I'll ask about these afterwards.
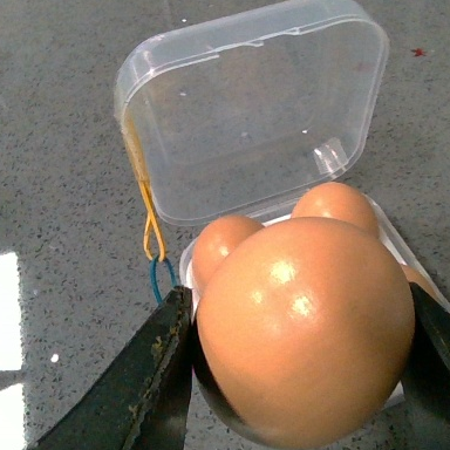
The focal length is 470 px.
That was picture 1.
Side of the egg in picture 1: right.
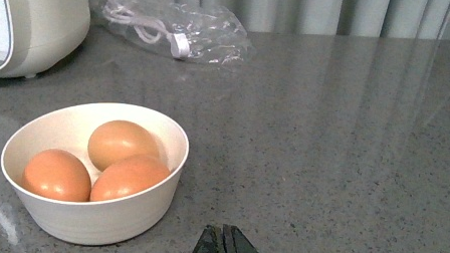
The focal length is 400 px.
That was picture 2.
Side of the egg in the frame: left.
